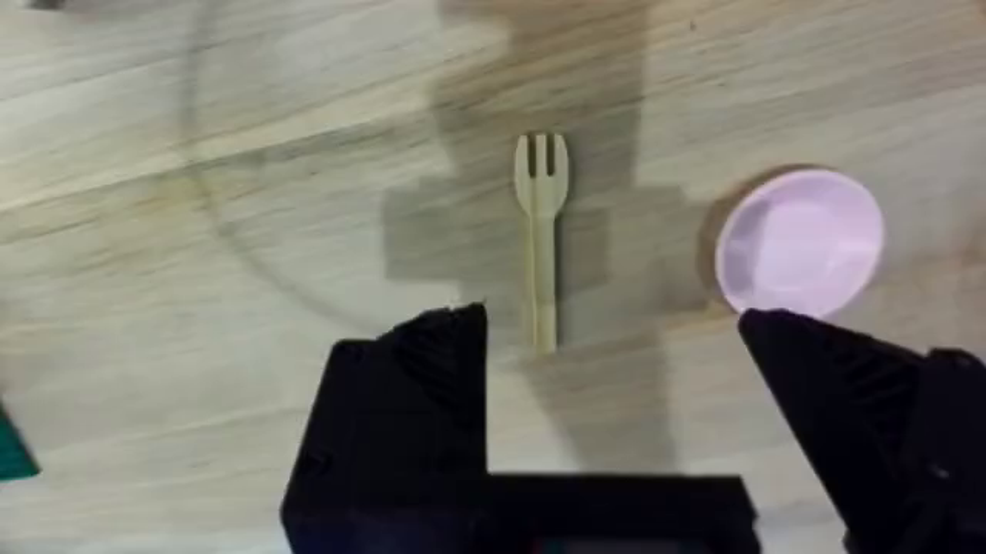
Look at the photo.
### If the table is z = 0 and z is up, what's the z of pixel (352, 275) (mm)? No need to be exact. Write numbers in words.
zero millimetres

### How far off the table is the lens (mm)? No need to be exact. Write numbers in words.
two hundred sixty-five millimetres

